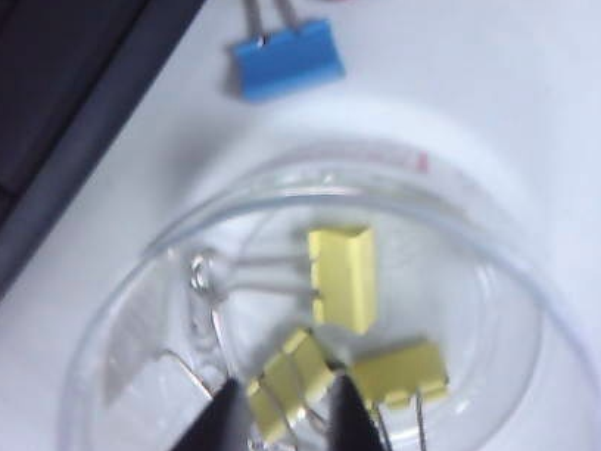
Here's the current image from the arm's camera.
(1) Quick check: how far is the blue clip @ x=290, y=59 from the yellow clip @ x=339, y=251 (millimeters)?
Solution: Approximately 49 millimeters.
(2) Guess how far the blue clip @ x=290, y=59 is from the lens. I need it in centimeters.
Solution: Approximately 17 centimeters.
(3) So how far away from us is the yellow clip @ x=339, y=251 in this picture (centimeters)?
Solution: Approximately 17 centimeters.
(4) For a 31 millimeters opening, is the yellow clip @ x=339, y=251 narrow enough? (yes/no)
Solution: Yes.
